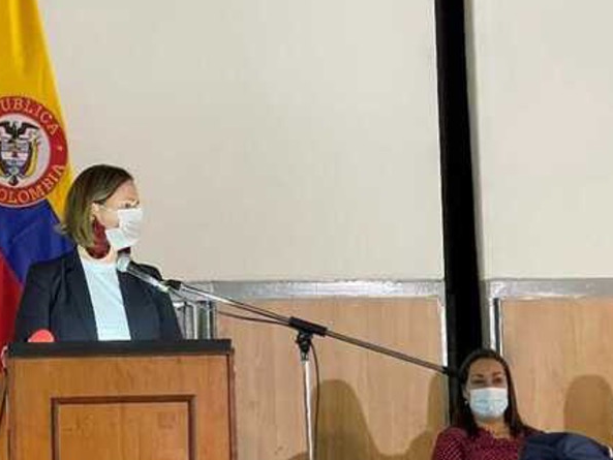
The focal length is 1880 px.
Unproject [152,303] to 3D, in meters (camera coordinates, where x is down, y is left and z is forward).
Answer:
(0.20, 0.42, 5.16)

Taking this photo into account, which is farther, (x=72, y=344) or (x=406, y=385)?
(x=406, y=385)

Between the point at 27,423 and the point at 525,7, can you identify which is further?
the point at 525,7

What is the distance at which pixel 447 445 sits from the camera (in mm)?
6412

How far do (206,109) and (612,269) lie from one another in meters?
1.75

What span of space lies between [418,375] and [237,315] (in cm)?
98

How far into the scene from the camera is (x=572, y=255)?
7565 mm

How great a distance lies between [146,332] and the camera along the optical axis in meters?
5.10

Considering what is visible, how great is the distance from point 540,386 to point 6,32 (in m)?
2.51

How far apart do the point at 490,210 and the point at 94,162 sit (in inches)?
62.8

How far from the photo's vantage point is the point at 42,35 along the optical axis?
7118mm

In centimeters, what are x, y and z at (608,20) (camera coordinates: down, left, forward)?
(-85, -122, 767)

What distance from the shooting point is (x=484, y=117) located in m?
7.59

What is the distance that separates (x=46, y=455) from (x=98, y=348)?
27 centimetres

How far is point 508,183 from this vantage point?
7.59m

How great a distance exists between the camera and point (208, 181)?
7410 mm

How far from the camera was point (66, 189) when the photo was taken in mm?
6973

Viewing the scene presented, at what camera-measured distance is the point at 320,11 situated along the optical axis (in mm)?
7562

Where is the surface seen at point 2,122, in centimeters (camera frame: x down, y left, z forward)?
(-40, 113, 698)

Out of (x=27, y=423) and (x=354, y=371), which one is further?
(x=354, y=371)

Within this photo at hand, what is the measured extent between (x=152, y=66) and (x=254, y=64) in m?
0.41
